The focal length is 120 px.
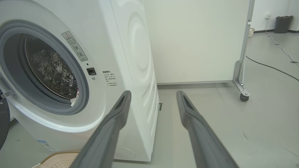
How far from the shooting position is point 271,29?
253.1 centimetres

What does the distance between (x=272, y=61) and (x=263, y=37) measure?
1.395m

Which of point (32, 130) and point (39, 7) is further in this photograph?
point (32, 130)

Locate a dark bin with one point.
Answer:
(283,23)

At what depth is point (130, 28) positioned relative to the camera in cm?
36.9

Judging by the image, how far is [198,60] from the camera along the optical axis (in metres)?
0.845

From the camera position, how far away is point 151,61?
0.670 m

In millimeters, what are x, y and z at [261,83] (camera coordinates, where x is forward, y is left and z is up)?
(896, -877, 3)

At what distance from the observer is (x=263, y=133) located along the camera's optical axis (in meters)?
0.533

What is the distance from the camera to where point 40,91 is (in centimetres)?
46.8

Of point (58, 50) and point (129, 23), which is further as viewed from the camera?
point (129, 23)

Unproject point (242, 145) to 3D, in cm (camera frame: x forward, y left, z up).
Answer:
(50.5, -43.0, -28.4)

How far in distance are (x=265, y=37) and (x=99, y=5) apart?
3.012m

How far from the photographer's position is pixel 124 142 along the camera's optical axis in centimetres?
43.0

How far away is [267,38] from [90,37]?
2903 mm

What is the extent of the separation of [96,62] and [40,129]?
47.1 centimetres

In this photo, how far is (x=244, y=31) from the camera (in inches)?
27.89

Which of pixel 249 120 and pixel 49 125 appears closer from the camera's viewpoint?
pixel 49 125
